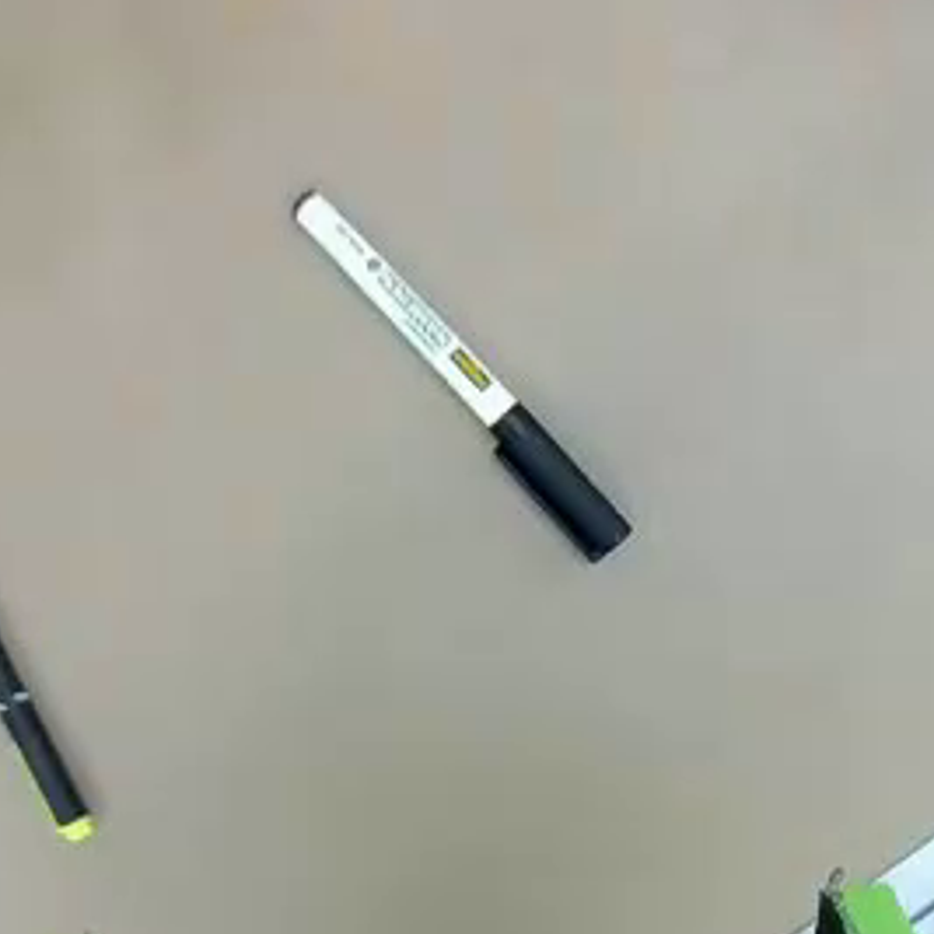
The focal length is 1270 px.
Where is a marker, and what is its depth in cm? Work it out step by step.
Pixel: (526, 453)
Endpoints: (303, 199), (613, 546)
Apparent span = sqrt((613 - 303)**2 + (546 - 199)**2) = 465 px
True span ~ 13.7 cm
Depth = focal length * true span / apparent span = 1270 * 13.7 / 465 = 37.4 cm
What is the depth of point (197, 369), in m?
0.38
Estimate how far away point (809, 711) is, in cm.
36.8
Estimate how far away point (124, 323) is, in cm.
37.8
